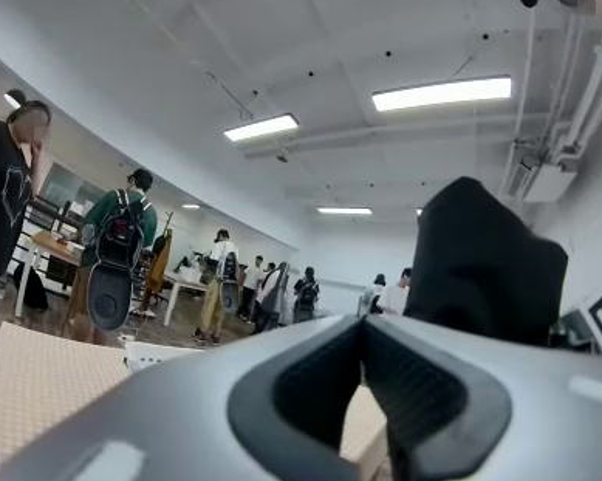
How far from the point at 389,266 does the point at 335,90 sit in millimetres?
3816

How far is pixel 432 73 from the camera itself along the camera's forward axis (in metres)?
1.890

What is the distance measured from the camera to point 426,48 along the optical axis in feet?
5.450

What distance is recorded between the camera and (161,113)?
3.239m

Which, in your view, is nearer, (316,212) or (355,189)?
(355,189)

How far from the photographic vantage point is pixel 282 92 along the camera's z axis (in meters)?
2.922

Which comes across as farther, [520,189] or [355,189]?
[355,189]

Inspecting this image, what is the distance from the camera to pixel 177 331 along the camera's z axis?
10.838 feet

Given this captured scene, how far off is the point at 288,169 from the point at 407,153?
7.852ft

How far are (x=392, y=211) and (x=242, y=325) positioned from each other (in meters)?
3.979

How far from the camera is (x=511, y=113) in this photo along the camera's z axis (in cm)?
186.2

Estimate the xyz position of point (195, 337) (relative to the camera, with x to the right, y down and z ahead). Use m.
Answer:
(-1.531, 1.413, 3.330)

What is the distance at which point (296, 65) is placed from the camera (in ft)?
8.002

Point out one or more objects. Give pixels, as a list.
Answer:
- garment [483,260]

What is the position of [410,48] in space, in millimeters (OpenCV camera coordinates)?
(1066, -1990, 1729)

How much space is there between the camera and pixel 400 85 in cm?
221.1

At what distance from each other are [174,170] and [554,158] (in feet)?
17.395

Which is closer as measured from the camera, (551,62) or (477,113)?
(551,62)
